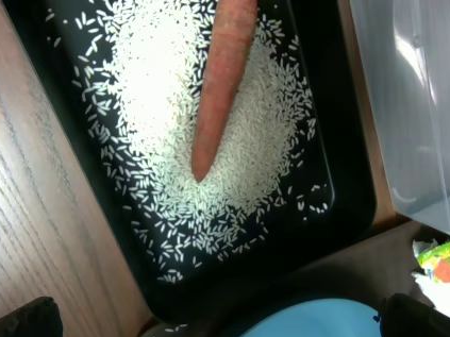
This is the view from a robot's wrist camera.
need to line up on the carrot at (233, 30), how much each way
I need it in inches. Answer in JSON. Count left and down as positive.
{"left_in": -0.4, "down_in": -2.7}
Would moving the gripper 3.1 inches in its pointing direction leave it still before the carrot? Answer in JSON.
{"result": true}
